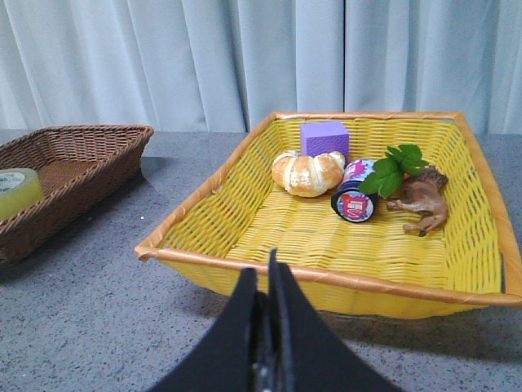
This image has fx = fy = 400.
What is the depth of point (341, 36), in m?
0.681
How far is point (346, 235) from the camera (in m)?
0.443
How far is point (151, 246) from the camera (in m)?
0.347
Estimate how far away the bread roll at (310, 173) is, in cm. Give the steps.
Physical span ≈ 9.4 cm
Edges: (271, 173), (342, 174)
Span in the image = √((342 − 271)² + (174 − 173)²) = 71 px
Distance = focal length × physical span / span in the image = 400 × 9.4 / 71 = 53.0 cm
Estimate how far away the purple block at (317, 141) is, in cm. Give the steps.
Physical span ≈ 6.2 cm
Edges: (301, 141), (348, 141)
Span in the image = 348 − 301 = 47 px
Distance = focal length × physical span / span in the image = 400 × 6.2 / 47 = 52.8 cm
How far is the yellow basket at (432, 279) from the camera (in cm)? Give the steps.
Physical span ≈ 30.0 cm
Edges: (170, 215), (506, 215)
Span in the image = 506 − 170 = 336 px
Distance = focal length × physical span / span in the image = 400 × 30.0 / 336 = 35.7 cm
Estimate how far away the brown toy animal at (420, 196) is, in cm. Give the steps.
Physical span ≈ 6.7 cm
Edges: (408, 179), (441, 225)
Span in the image = √((441 − 408)² + (225 − 179)²) = 57 px
Distance = focal length × physical span / span in the image = 400 × 6.7 / 57 = 47.0 cm
